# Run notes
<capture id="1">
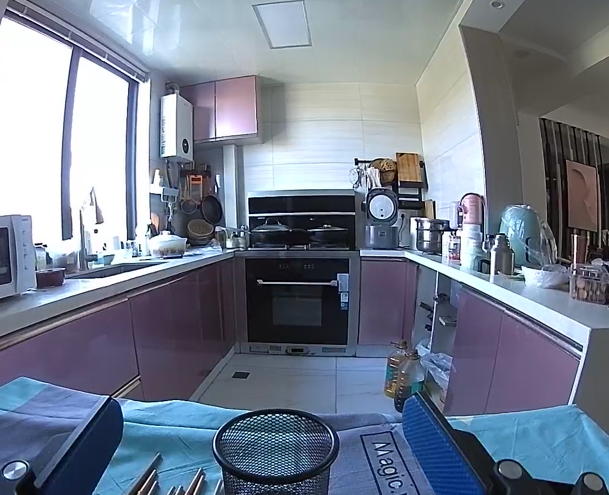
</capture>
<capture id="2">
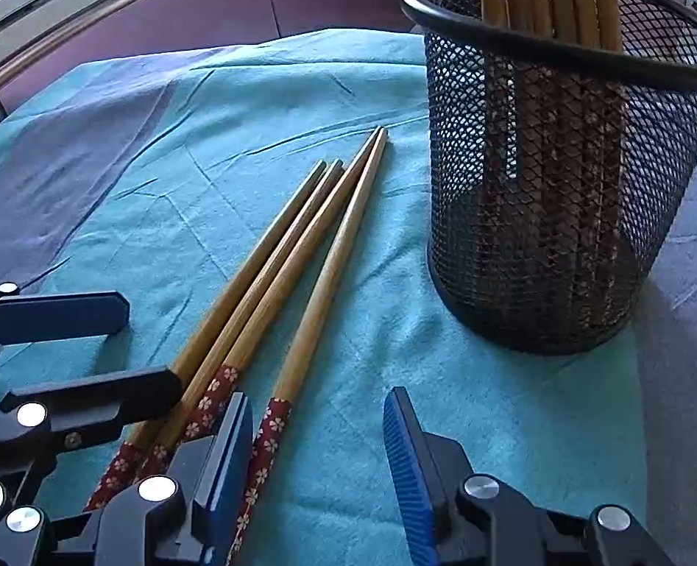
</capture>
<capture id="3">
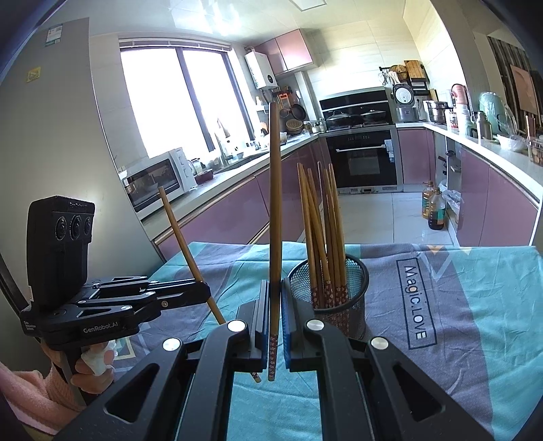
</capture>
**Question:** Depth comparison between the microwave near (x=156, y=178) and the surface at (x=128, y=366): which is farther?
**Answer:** the microwave near (x=156, y=178)

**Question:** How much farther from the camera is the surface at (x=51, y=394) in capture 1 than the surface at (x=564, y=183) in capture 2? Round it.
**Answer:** 31 cm

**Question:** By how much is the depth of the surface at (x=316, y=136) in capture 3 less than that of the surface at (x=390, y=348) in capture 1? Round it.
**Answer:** 43 cm

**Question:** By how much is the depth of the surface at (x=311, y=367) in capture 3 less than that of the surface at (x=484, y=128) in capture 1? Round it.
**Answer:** 160 cm

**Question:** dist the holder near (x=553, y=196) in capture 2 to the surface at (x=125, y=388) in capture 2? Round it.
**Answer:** 12 cm

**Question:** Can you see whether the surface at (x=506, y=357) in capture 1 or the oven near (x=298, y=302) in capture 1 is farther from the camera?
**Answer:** the oven near (x=298, y=302) in capture 1

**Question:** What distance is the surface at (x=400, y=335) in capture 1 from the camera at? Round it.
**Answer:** 247 cm

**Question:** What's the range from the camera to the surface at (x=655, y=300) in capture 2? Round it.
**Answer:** 14 cm

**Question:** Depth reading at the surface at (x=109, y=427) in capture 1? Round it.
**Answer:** 8 cm

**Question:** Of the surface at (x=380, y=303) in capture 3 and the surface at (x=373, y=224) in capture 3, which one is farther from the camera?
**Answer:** the surface at (x=373, y=224) in capture 3

